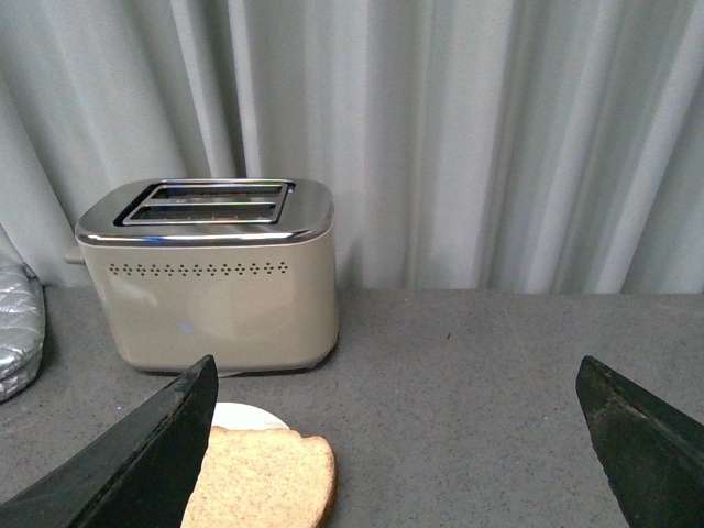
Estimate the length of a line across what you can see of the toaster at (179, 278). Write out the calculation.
Real size ≈ 23.6 cm
Opposite edges: (94, 282), (334, 271)
Size in the image = √((334 − 94)² + (282 − 271)²) = 240 px
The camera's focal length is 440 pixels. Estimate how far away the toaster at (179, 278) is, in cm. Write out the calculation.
Distance = focal length × real size / size in the image = 440 × 23.6 / 240 = 43.3 cm
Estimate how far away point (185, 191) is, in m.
0.50
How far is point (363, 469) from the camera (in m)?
0.39
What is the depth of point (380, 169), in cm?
57.3
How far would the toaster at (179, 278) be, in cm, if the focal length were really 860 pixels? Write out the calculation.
Distance = focal length × real size / size in the image = 860 × 23.6 / 240 = 84.6 cm
